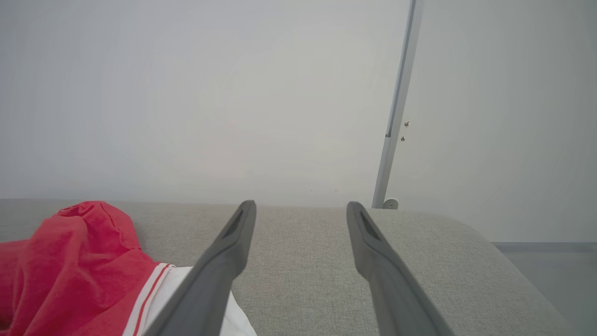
**How far are point (220,129) and point (98,238) from each other? Give it in inches. Return JSON.**
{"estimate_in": 12.3}

**Who is nearer to the camera, point (98,238) or point (351,76)? Return JSON.**
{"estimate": "point (98,238)"}

**What depth would a depth sensor at the camera report for point (358,227)? Give it in inches. Return JSON.**
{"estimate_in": 3.3}

**I need to know which of point (158,186) and point (326,283) is farther from the camera. Return JSON.**
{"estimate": "point (158,186)"}

**Estimate the distance from the camera to point (220,129). Give it in inches. Return JSON.**
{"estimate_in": 20.9}

**How far off is point (351,76) from point (158,186)? Give it in inches. Return JSON.**
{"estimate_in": 20.8}

